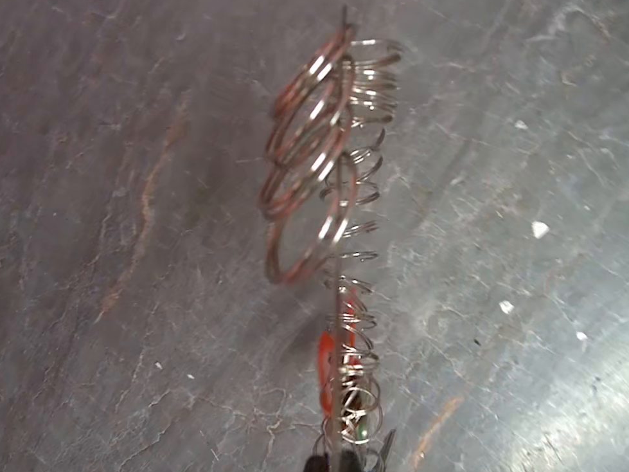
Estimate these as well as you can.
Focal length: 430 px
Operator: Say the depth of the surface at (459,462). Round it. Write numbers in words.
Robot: Twenty-eight centimetres.
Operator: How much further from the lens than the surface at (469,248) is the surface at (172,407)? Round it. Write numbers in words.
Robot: Eight centimetres.
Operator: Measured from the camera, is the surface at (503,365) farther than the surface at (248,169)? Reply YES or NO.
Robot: NO.
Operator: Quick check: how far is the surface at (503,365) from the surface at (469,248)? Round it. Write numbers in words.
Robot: Seven centimetres.
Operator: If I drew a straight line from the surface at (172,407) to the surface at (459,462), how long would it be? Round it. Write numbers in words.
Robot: Twenty-one centimetres.
